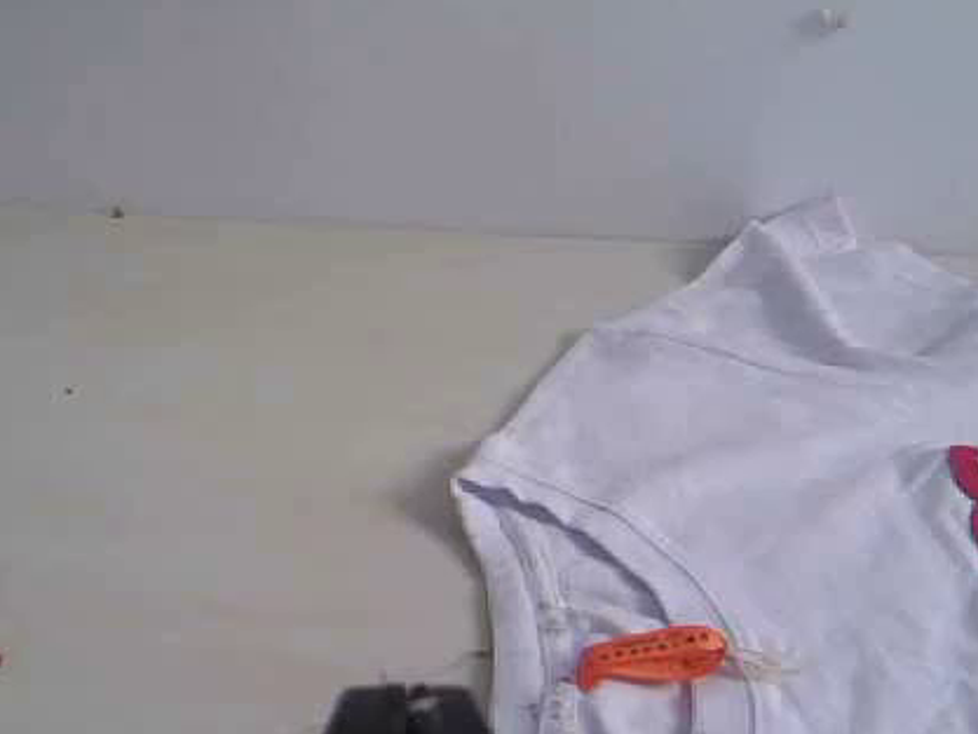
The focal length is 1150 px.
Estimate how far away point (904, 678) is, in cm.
37.3
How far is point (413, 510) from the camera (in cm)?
45.1
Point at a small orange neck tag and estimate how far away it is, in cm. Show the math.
Position in the image: (653, 653)
Opposite edges: (581, 661), (728, 651)
Span in pixels = sqrt((728 - 581)**2 + (661 - 651)**2) = 147 px
True span ~ 4.9 cm
Distance = focal length * true span / span in pixels = 1150 * 4.9 / 147 = 38.3 cm
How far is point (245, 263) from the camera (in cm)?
63.9
